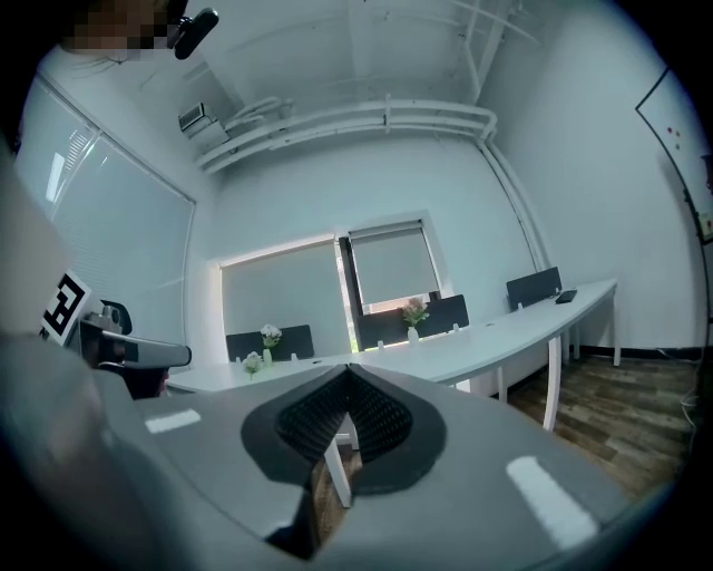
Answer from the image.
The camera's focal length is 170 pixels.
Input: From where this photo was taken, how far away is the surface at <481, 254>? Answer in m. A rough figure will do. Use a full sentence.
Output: Measured from the camera, the surface at <481, 254> is 1.2 m away.
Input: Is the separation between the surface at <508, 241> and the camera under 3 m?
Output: yes
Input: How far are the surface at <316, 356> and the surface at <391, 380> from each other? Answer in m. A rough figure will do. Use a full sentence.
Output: In the real scene, the surface at <316, 356> and the surface at <391, 380> are separated by 1.4 m, point to point.
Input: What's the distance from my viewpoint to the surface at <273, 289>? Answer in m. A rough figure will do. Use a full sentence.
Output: Seen from the camera, the surface at <273, 289> lies at a depth of 1.4 m.
